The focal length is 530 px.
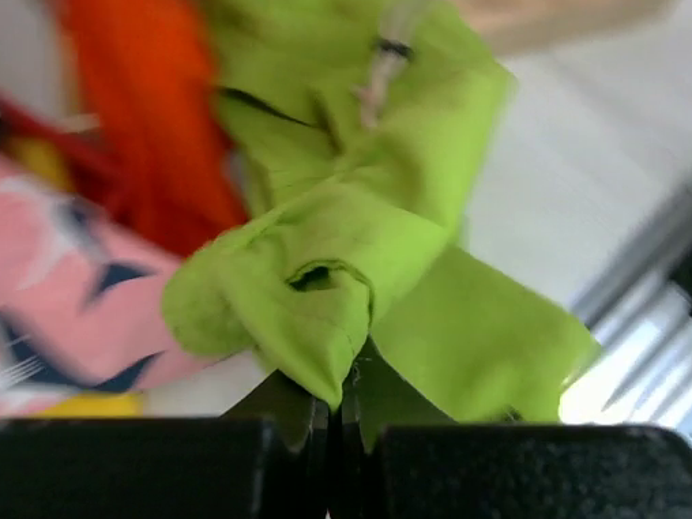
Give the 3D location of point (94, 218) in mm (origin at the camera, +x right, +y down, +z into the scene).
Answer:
(-163, -27, 338)

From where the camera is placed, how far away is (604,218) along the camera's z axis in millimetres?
463

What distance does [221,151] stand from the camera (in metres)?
0.39

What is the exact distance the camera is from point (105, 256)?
1.080ft

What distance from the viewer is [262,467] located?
0.04 m

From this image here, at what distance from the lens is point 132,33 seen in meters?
0.35

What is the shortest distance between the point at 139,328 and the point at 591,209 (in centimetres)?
38.2

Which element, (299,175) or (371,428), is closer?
(371,428)

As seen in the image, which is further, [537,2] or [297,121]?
[537,2]

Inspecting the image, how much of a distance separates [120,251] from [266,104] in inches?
6.02

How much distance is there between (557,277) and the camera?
0.45 m

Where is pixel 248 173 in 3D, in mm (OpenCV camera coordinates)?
(-74, -65, 397)

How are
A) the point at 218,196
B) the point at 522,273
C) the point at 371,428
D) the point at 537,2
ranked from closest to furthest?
1. the point at 371,428
2. the point at 218,196
3. the point at 522,273
4. the point at 537,2

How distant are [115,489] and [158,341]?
0.31m

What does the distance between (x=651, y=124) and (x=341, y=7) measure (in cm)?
30.6

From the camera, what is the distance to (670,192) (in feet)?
1.53

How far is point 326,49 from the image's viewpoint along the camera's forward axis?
403 millimetres
